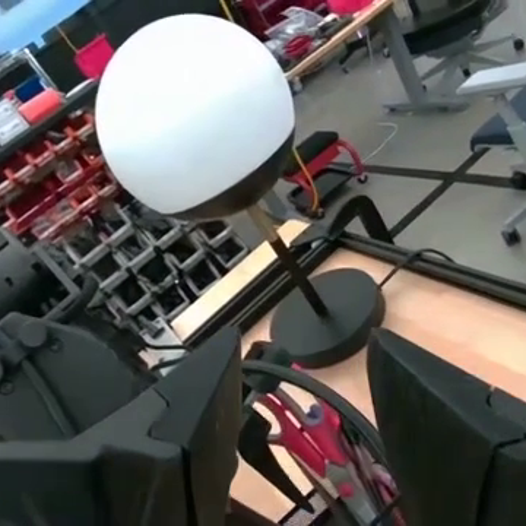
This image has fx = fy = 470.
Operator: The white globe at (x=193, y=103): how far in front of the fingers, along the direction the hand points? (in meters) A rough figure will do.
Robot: about 0.34 meters
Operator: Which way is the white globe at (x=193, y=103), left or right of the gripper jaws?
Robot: left
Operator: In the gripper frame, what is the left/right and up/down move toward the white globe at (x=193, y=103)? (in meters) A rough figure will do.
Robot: left 0.07 meters, then up 0.04 meters
